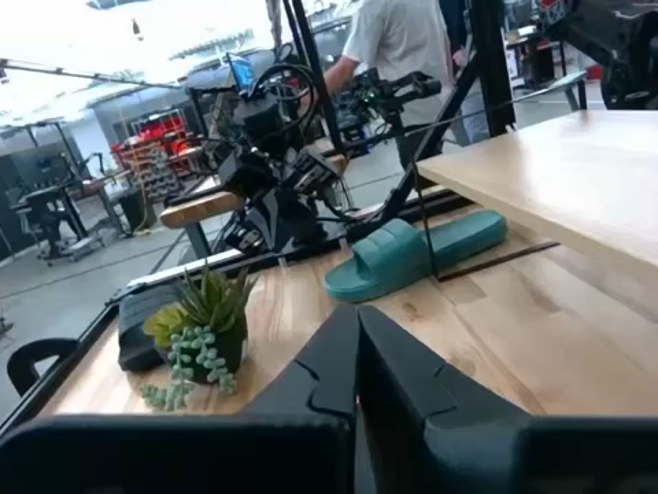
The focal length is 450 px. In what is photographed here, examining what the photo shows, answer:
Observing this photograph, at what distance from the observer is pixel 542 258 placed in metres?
0.531

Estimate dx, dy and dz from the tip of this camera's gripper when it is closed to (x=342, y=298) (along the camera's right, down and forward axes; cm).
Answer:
(0.8, 4.5, 44.9)

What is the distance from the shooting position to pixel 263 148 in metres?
0.748

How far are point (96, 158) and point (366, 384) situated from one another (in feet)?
18.694

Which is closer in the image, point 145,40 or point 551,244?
point 551,244

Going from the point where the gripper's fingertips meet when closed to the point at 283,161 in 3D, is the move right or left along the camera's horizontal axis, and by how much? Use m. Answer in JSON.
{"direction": "left", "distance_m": 0.087}

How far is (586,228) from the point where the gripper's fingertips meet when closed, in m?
0.171

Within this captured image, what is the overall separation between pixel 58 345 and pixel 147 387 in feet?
0.773

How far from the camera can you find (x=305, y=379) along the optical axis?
0.068 metres

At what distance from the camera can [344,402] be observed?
0.062 meters

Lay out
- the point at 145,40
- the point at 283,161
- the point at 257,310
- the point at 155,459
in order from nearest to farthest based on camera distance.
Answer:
the point at 155,459 → the point at 257,310 → the point at 283,161 → the point at 145,40

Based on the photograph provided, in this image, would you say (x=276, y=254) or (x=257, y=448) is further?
(x=276, y=254)

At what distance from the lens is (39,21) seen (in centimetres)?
452.2

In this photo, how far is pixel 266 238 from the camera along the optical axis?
2.623ft

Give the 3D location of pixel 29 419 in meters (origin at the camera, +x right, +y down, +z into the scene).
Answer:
(-0.357, 0.205, 0.517)

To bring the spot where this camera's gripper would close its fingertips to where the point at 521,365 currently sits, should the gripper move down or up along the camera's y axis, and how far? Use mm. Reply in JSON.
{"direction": "down", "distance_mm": 79}

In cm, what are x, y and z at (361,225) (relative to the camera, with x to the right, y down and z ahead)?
(5.6, -3.7, 77.5)

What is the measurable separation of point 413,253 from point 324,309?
0.439ft

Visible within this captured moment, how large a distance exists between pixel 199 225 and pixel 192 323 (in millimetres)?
1572

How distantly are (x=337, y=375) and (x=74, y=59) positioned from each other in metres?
5.779

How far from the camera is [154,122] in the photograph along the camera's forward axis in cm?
498.8

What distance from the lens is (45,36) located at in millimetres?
4586

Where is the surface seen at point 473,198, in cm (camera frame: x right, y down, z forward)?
(11.1, -3.7, 34.2)

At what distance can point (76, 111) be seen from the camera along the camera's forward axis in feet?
16.019

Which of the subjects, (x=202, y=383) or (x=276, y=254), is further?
(x=276, y=254)

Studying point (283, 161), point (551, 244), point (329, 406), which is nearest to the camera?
point (329, 406)

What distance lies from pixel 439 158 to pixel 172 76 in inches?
205.10
